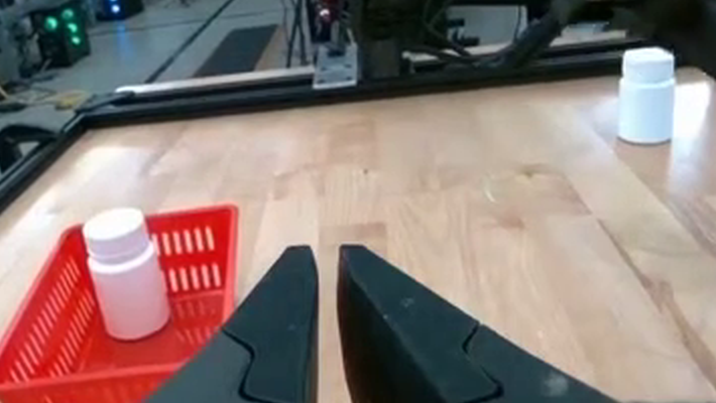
Prompt: What's the range from the camera to point (27,75)?
Options: 395.9 cm | 775.8 cm
Response: 395.9 cm

Prompt: Give me the depth of point (208,115).
Options: 46.2 cm | 17.9 cm | 74.3 cm | 28.7 cm
Response: 74.3 cm

Prompt: Which is farther away in this picture, point (234,7) or point (458,168)?
Options: point (458,168) | point (234,7)
Response: point (234,7)

Prompt: So how far away from us is point (418,273) in this picture?
Options: 67.9 cm | 42.3 cm
Response: 42.3 cm

Prompt: Order point (140,341) and point (692,144) by distance to the camera: which is closest?
Options: point (140,341) | point (692,144)
Response: point (140,341)

